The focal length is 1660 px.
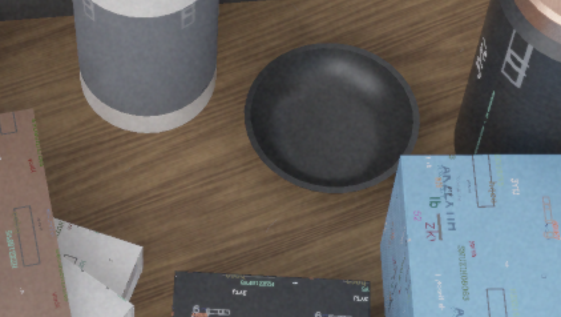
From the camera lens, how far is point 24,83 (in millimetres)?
785

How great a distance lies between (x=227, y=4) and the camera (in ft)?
2.669

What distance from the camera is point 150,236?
0.748 m

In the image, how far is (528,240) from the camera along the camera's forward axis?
663mm

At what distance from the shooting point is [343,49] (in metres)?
0.783
